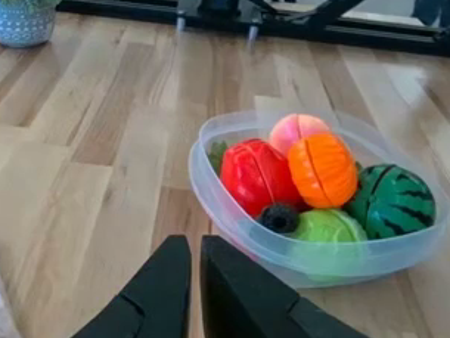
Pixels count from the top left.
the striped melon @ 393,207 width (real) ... 5.6 centimetres
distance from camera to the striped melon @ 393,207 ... 31.0 centimetres
